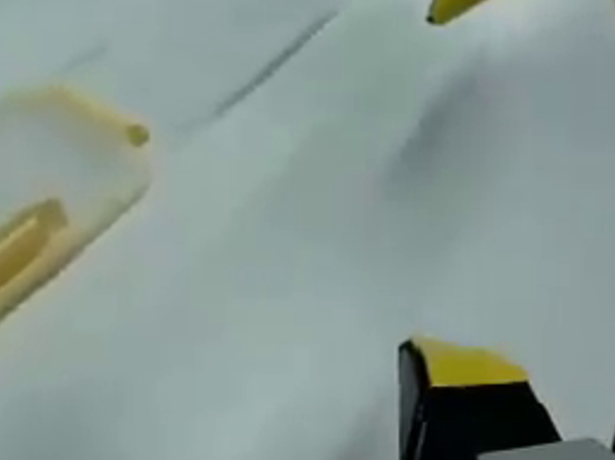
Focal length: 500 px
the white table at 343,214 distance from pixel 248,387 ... 9.3 cm
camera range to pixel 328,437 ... 17.2 cm
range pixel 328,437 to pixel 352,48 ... 25.0 cm
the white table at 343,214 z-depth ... 23.6 cm
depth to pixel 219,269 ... 20.9 cm
